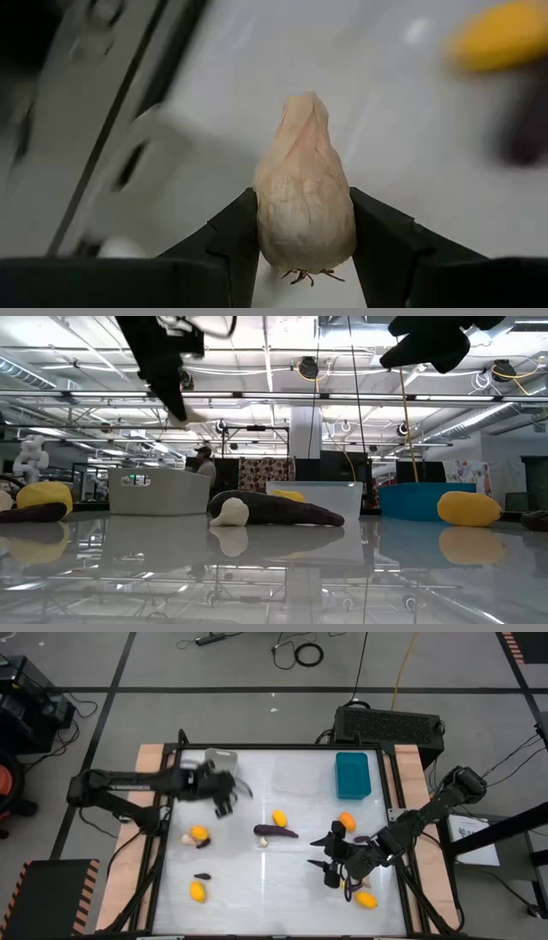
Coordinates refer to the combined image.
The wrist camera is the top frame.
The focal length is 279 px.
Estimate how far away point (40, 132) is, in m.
1.782
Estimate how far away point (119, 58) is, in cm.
162.4
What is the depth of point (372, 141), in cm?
26.5
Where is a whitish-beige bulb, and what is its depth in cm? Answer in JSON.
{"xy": [304, 201], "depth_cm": 8.4}
